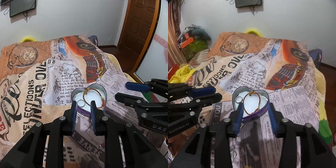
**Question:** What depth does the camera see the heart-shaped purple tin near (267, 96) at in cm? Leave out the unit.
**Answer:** 20.4

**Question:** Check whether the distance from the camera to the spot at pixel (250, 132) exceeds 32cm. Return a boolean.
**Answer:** false

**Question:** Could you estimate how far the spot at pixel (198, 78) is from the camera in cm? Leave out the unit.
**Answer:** 31.9

